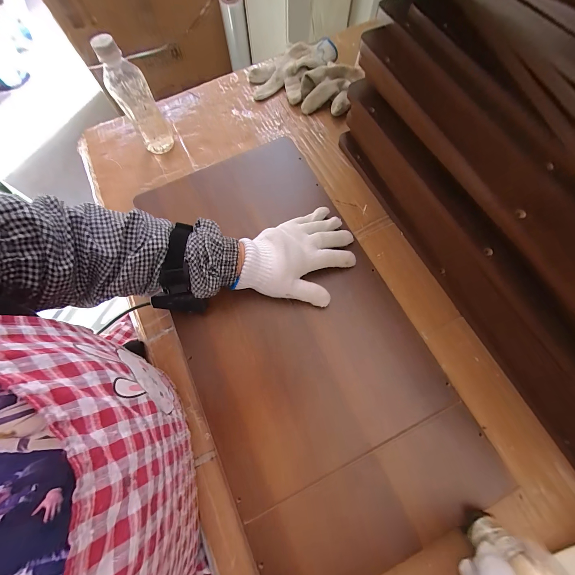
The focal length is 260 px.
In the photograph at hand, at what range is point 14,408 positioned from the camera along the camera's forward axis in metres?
0.141

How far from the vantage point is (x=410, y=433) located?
0.318m

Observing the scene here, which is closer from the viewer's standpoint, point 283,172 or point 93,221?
point 93,221

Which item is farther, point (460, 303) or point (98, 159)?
point (98, 159)

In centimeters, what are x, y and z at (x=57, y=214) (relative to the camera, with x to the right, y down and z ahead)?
(-22.6, -7.2, 26.0)

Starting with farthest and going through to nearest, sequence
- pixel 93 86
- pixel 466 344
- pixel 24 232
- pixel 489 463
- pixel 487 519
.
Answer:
pixel 93 86 → pixel 466 344 → pixel 489 463 → pixel 487 519 → pixel 24 232

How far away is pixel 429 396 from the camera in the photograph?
0.332m

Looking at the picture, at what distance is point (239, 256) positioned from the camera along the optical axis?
0.335m

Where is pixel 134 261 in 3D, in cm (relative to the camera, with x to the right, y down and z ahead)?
(-16.4, -2.8, 28.2)

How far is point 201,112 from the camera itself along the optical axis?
49.3 cm

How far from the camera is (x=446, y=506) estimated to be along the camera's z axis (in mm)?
295

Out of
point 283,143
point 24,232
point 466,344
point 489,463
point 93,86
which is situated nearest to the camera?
point 24,232

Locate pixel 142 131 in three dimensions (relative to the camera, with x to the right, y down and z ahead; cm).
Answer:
(-24.9, -26.7, 45.2)

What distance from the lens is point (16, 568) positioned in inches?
4.68

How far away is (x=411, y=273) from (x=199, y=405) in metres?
0.356

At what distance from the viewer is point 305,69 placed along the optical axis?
0.505 m

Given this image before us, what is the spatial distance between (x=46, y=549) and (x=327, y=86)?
65.1 centimetres

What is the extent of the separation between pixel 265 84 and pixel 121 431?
0.614 metres

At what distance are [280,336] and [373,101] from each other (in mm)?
333

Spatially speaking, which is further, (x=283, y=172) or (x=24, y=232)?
(x=283, y=172)

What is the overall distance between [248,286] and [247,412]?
163 millimetres

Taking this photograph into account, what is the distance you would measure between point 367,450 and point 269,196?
1.448ft

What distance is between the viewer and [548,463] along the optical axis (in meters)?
0.314
